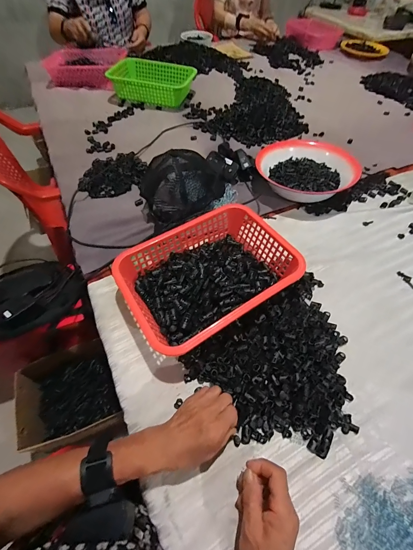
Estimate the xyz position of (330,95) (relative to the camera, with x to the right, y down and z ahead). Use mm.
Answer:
(510, -741, 1095)

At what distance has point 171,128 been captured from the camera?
0.89m

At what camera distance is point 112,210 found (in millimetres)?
645

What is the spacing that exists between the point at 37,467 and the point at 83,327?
0.48 metres

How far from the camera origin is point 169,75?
98.2 centimetres

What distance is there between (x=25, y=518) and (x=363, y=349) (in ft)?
1.72

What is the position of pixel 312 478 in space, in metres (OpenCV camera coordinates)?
(0.145, 0.279, 0.364)

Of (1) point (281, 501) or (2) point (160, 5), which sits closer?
(1) point (281, 501)

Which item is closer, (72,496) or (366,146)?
(72,496)

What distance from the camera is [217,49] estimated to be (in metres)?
1.26

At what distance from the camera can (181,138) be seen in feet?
2.80

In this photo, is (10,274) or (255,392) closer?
(255,392)

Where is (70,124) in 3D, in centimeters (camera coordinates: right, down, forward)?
(-41.9, -46.3, 82.0)

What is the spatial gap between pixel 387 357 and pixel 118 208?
25.26 inches

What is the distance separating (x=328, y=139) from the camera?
867mm

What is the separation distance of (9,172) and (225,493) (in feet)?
3.33

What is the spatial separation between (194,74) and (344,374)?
110.0cm

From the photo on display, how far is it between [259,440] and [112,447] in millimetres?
203

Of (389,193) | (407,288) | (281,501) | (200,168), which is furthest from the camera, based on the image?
(389,193)

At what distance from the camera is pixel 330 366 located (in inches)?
17.24

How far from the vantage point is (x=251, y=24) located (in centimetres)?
137.8

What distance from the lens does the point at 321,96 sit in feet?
3.55

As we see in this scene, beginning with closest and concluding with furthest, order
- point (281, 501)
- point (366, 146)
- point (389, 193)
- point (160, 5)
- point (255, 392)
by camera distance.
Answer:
1. point (281, 501)
2. point (255, 392)
3. point (389, 193)
4. point (366, 146)
5. point (160, 5)
